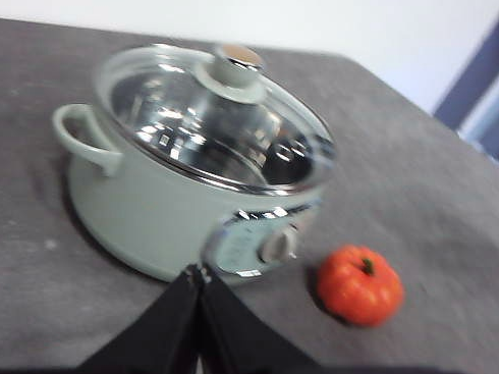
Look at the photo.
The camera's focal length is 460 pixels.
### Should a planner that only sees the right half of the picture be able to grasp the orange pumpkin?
Yes.

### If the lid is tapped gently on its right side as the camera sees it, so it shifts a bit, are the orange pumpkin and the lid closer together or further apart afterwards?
Further apart.

